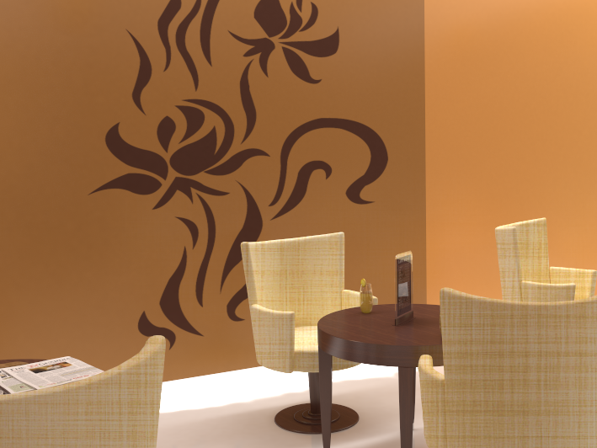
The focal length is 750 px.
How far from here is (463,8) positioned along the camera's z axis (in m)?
5.47

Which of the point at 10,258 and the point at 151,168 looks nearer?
the point at 10,258

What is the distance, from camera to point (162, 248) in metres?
4.61

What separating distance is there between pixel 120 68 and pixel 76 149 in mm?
544

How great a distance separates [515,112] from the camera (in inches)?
227

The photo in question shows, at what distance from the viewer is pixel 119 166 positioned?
4.46m

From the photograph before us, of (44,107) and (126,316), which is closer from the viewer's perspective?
(44,107)

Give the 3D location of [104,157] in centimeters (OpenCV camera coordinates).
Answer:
(-114, -39, 442)

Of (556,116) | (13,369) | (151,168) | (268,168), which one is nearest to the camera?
(13,369)

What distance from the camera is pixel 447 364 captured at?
105 inches

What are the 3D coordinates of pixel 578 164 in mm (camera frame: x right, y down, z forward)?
(2328, -492, 6104)

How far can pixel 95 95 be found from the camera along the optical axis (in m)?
4.37

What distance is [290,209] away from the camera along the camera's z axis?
4.98 metres

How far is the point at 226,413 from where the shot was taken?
4385mm

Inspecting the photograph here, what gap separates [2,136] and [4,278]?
790 mm

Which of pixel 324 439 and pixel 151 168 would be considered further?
pixel 151 168

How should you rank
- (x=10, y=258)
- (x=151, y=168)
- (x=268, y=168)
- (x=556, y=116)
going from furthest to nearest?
(x=556, y=116)
(x=268, y=168)
(x=151, y=168)
(x=10, y=258)

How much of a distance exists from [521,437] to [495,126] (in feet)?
11.6

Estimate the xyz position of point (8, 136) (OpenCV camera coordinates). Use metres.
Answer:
(-1.60, -0.48, 4.18)

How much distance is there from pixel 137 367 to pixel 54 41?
2928 mm

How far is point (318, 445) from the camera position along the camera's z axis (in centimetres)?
389

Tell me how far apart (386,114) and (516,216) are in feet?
4.71

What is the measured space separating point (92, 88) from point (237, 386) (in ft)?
6.82
